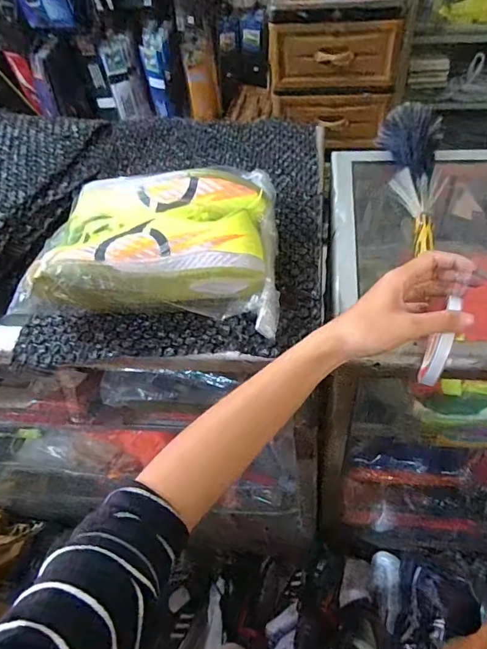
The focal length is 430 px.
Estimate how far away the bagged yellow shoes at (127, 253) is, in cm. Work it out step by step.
Edge pixels: (14, 292), (279, 316)
True size: about 28.7 cm
Size in pixels = sqrt((279 - 14)^2 + (316 - 292)^2) = 266 px
Depth = focal length * true size / size in pixels = 430 * 28.7 / 266 = 46.4 cm
